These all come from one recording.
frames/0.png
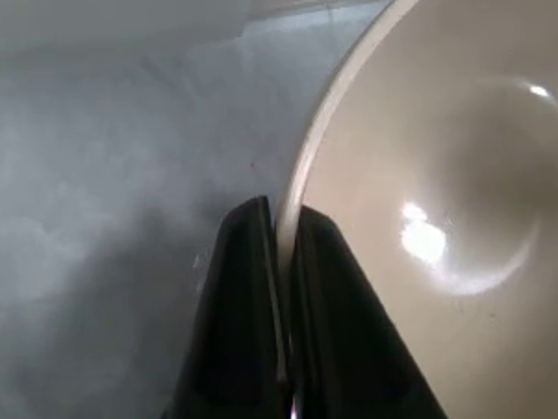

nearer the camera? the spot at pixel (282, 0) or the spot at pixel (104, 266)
Looks like the spot at pixel (282, 0).
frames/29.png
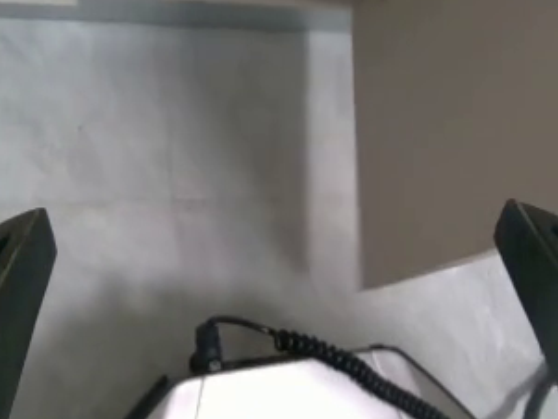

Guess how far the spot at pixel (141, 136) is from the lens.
Roughly 83.9 centimetres from the viewpoint.
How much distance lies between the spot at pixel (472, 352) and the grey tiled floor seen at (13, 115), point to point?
It's about 74.3 centimetres.
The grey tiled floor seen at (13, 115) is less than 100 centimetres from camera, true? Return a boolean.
true
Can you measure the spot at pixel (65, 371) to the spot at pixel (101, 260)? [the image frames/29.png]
Somewhere around 14.8 centimetres.
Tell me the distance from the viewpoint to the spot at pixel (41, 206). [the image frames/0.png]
It's about 65.8 centimetres away.
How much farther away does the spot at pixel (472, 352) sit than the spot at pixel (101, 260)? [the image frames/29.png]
That's about 15.5 centimetres.
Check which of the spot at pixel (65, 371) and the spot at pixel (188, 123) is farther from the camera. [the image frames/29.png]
That's the spot at pixel (188, 123).
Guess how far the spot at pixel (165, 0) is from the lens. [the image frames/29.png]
About 81.8 centimetres.
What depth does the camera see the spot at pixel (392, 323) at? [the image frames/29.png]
The spot at pixel (392, 323) sits about 89.4 centimetres away.
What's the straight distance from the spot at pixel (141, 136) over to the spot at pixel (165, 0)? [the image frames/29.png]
Around 18.2 centimetres.
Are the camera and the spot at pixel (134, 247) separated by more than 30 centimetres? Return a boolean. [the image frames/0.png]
true
